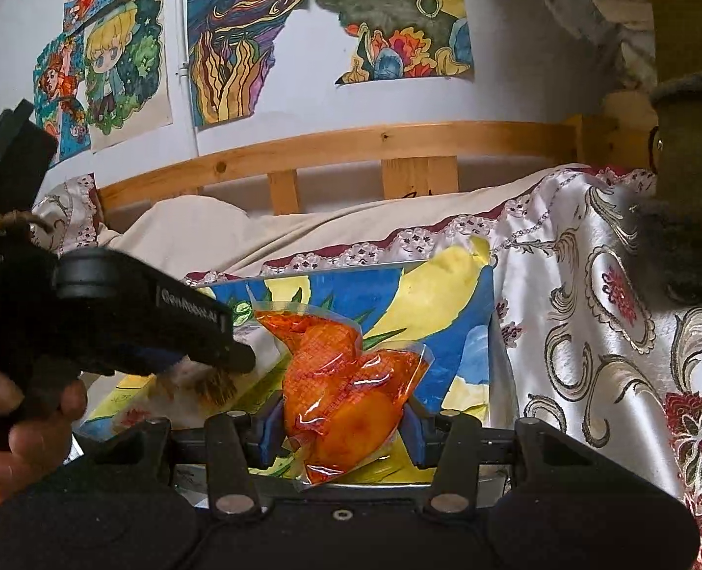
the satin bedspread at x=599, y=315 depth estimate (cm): 19
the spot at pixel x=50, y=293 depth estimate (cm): 9
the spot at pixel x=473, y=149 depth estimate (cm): 51
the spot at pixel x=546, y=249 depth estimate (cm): 33
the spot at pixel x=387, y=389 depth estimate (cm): 12
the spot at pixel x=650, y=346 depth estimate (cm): 18
